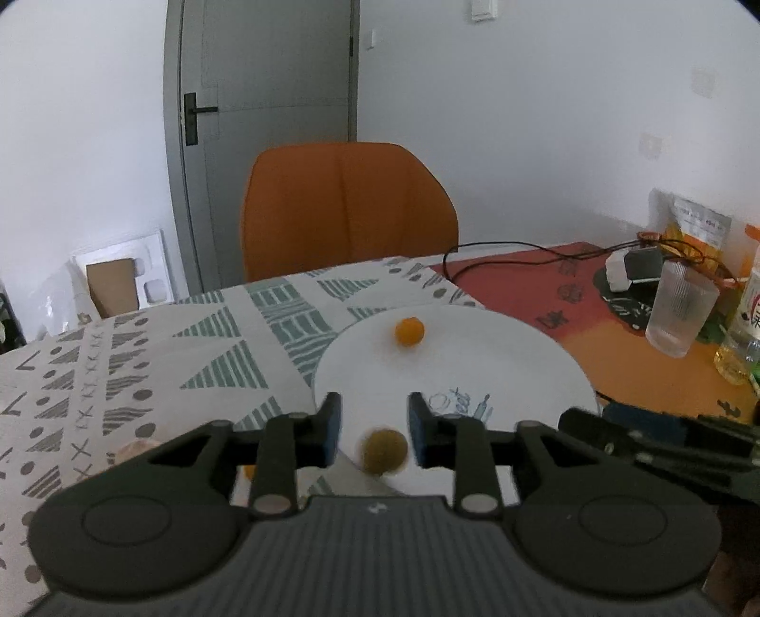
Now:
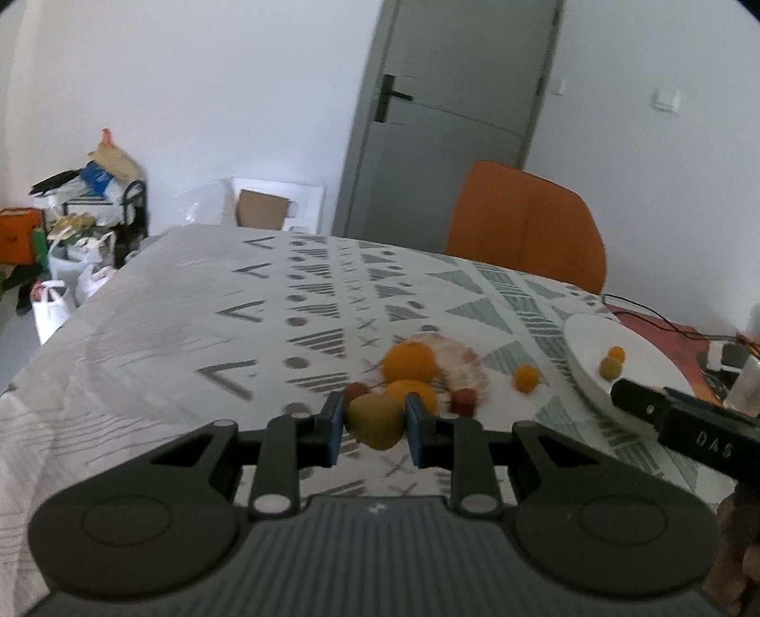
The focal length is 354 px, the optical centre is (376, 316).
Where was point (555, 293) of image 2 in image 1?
[363, 282]
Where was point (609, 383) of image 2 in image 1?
hidden
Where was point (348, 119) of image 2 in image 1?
[162, 154]
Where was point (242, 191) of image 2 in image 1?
[87, 267]
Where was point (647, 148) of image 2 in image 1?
[474, 66]
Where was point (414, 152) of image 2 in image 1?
[237, 161]
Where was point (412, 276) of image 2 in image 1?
[156, 346]
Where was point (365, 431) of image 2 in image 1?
moved
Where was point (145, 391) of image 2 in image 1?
out of view
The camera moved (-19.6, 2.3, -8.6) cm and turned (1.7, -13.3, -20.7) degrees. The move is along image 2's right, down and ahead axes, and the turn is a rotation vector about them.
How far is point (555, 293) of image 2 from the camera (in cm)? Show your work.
In image 1: (363, 282)
Lens distortion: too large to triangulate
Estimated depth ≈ 53.1 cm
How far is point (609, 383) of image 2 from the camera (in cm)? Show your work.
In image 1: hidden, so can't triangulate
Estimated depth ≈ 33.3 cm
